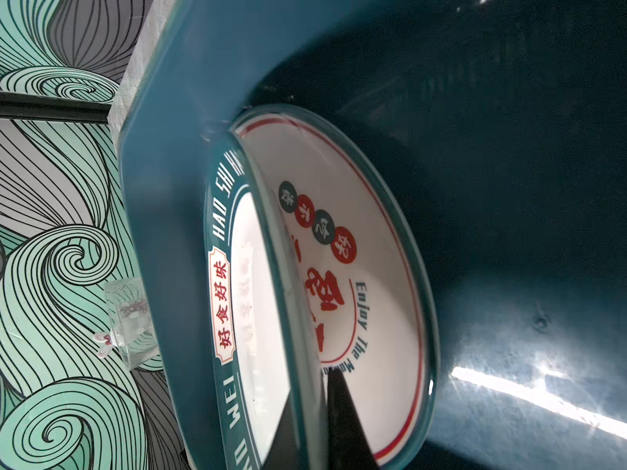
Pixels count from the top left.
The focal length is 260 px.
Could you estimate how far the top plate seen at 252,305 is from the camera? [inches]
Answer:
I'd estimate 7 in.
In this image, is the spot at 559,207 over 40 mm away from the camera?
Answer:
yes
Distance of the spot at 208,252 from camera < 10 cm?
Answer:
no
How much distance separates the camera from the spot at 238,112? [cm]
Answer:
Roughly 16 cm.
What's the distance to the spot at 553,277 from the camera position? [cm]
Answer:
It's about 9 cm away.
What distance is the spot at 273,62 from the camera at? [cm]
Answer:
Maybe 12 cm.
